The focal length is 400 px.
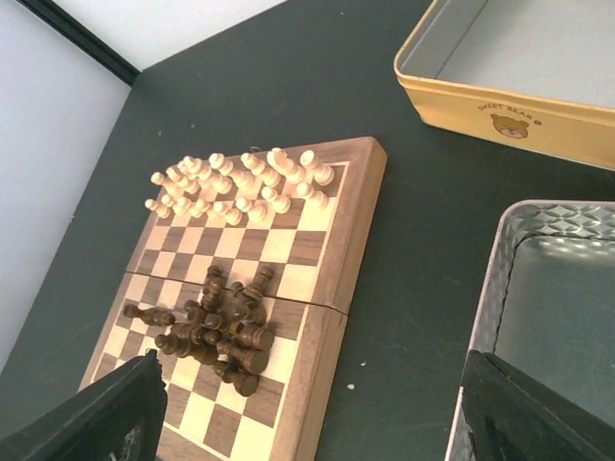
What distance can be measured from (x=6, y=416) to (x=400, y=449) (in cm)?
56.9

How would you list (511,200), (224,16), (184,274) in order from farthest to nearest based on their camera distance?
(224,16) → (184,274) → (511,200)

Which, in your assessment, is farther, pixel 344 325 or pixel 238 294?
pixel 238 294

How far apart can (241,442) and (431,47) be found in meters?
0.32

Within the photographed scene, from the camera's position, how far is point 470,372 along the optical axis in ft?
0.29

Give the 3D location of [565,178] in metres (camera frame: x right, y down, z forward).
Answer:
(0.162, -0.033, 0.253)

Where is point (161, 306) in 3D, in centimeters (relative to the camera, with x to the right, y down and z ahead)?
(-14.4, 7.5, 39.4)

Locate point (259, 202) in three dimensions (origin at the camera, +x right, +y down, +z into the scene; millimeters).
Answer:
(-45, -26, 375)

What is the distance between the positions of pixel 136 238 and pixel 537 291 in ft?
1.54

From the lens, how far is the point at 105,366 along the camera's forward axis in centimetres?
40.9

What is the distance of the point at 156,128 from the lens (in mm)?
636

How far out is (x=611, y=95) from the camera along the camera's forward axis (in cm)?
25.4

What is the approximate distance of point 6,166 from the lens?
0.67 m

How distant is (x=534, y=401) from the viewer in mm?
66

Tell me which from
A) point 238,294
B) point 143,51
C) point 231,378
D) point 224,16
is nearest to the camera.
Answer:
point 231,378

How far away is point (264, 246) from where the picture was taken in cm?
34.6

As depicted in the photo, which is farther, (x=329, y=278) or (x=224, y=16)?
(x=224, y=16)

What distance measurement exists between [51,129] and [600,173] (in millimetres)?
823

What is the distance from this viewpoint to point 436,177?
0.31 metres

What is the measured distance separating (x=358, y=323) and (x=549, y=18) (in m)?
0.27

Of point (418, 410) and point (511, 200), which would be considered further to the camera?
point (511, 200)

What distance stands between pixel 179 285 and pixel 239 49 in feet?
1.21

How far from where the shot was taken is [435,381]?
247 mm
